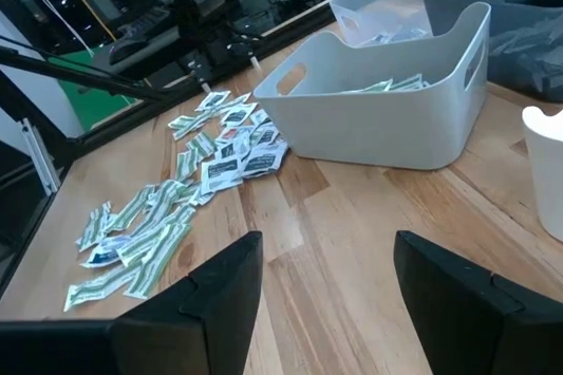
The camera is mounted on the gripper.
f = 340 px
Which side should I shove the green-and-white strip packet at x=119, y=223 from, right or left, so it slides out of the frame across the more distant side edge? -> Left.
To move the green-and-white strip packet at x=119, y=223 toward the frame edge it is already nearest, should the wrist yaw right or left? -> Right.
